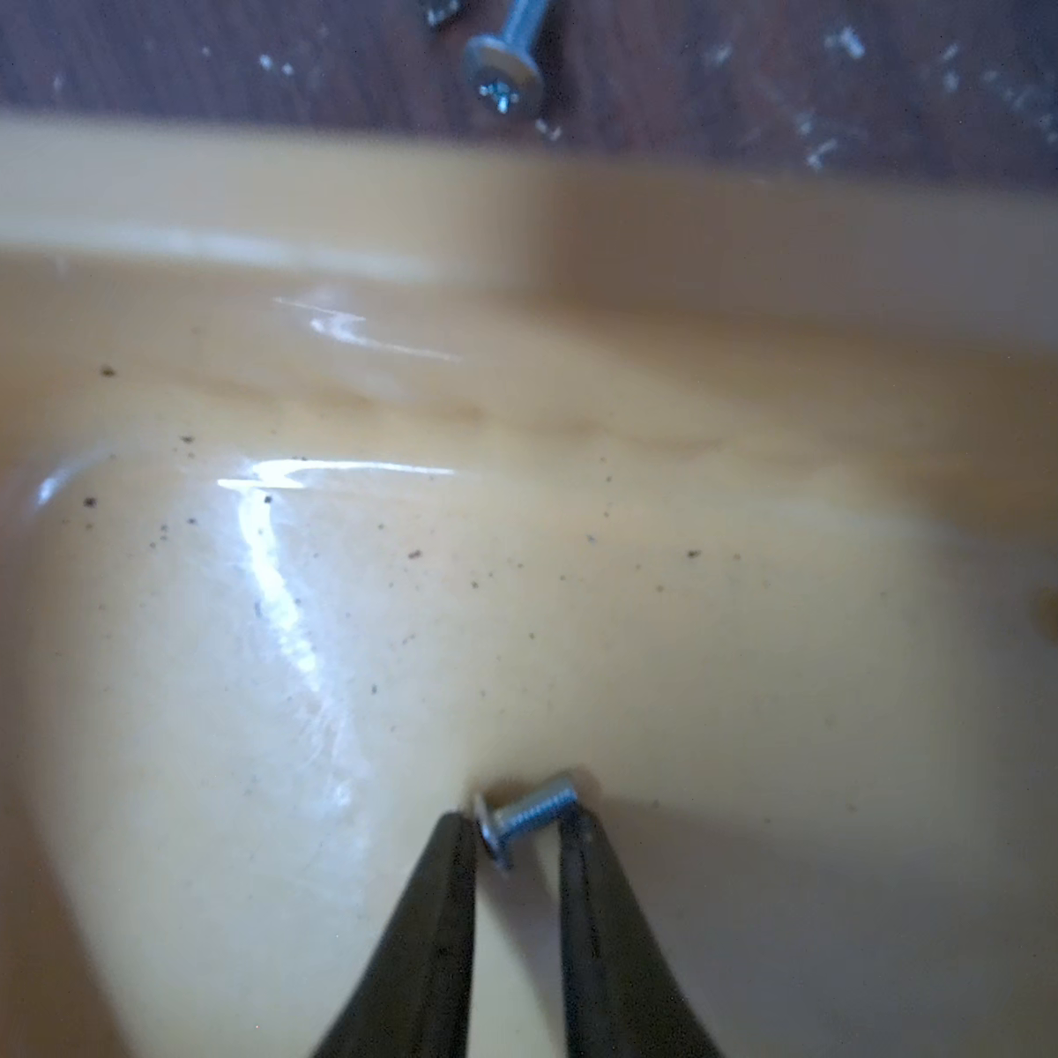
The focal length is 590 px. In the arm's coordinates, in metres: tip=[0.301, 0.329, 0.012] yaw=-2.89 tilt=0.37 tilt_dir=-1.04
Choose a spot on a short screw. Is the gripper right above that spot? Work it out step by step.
Short screw: pixel (503, 75)
Going straight down, the gripper lands at: (509, 855)
Gap right in the picture ≈ -0.002 m
Gap up in the picture ≈ 0.109 m
Picture right, in the arm's axes = (cos(yaw), sin(yaw)) = (cos(-2.89), sin(-2.89)) = (-0.969, -0.249)
Picture up, in the arm's axes = (-sin(yaw), cos(yaw)) = (0.249, -0.969)
Move = gap right × picture right + gap up × picture up = -0.002 × (-0.969, -0.249) + 0.109 × (0.249, -0.969) = (0.029, -0.105) m
New position = tip + move = (0.301, 0.329) + (0.029, -0.105) = (0.330, 0.224) m
Length of the move = √(0.029² + (-0.105)²) = 0.109 m
Lined up (within 0.02 m)? 0.109 ≥ 0.02, so no
